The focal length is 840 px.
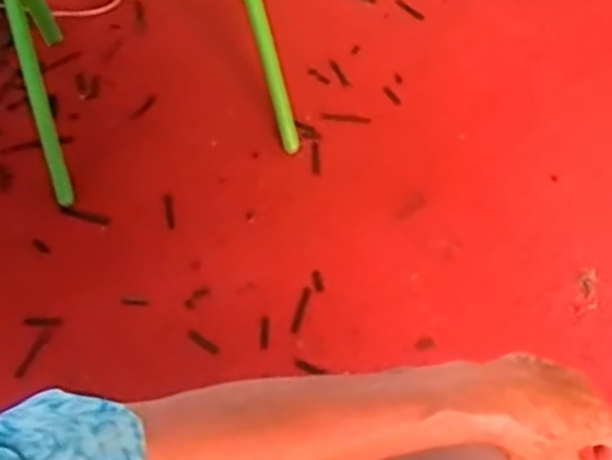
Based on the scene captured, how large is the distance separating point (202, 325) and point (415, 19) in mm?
620

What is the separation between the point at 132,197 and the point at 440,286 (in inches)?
17.47

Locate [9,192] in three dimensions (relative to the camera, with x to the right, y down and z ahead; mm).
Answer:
(-440, -57, 1281)

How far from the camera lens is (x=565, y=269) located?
106.2 centimetres

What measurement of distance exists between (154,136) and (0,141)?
244 millimetres

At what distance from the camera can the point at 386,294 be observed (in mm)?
1069

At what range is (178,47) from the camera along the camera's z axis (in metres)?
1.30

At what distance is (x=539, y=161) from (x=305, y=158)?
326 mm

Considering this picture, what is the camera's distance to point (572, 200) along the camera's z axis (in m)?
1.11

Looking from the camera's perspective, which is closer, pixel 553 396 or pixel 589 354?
pixel 553 396

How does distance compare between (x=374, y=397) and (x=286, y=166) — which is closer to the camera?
(x=374, y=397)

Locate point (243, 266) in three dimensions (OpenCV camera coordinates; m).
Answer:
(-0.080, 0.045, 1.097)

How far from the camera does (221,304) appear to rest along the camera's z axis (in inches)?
42.79

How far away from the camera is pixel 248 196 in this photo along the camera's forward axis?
45.56 inches

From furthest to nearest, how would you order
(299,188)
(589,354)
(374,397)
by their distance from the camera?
(299,188)
(589,354)
(374,397)

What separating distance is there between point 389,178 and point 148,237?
0.34 m

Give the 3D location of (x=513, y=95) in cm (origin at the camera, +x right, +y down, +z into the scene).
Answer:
(30.3, -19.6, 120.8)

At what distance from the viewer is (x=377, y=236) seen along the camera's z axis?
1105mm

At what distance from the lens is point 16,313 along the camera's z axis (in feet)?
3.82

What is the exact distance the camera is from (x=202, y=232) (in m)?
1.14

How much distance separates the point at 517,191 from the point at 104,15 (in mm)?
768

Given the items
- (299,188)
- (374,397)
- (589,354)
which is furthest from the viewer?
(299,188)
